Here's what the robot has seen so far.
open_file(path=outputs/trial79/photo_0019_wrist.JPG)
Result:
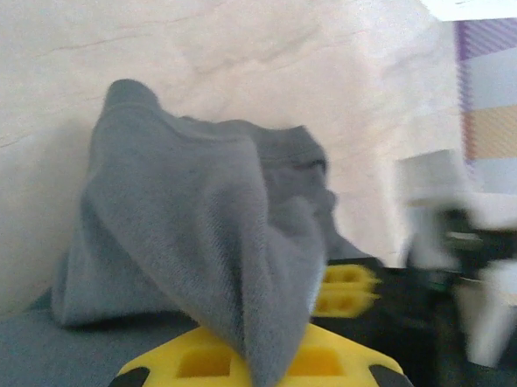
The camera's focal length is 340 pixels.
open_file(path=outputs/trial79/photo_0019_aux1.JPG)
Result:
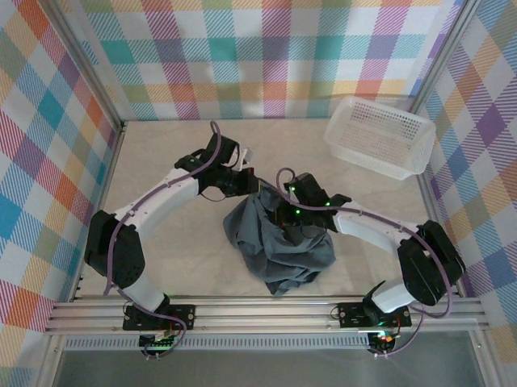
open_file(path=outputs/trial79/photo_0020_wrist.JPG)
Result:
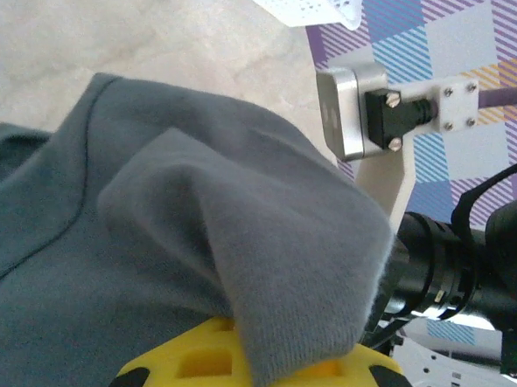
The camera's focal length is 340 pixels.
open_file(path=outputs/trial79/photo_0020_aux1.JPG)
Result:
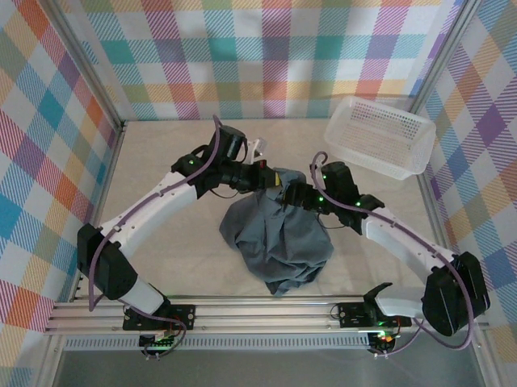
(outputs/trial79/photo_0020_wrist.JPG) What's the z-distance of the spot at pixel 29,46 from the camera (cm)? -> Around 27.5 centimetres.
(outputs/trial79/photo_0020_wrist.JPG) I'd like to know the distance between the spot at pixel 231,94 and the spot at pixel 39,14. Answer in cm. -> Around 21.9 centimetres.
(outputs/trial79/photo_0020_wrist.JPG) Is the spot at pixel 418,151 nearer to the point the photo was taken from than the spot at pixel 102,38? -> No.
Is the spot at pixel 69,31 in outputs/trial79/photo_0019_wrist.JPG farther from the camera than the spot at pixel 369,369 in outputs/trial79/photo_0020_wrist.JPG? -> Yes.
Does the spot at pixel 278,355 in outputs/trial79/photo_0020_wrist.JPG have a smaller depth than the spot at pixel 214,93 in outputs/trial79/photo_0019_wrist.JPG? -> Yes.
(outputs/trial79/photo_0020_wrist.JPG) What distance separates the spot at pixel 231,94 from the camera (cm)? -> Around 44.3 centimetres.
